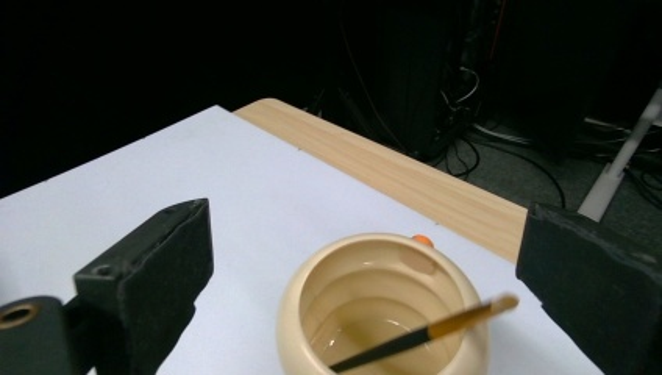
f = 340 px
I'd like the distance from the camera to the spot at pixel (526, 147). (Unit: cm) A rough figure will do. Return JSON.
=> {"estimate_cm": 150}
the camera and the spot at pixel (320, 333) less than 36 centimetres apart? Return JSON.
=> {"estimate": true}
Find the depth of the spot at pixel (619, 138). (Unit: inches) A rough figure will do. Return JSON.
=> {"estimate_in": 56}
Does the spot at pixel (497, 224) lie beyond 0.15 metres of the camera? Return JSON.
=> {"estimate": true}
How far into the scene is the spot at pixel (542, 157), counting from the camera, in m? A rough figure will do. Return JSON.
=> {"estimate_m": 1.45}
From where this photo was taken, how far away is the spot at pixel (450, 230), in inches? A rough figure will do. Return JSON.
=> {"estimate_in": 12}
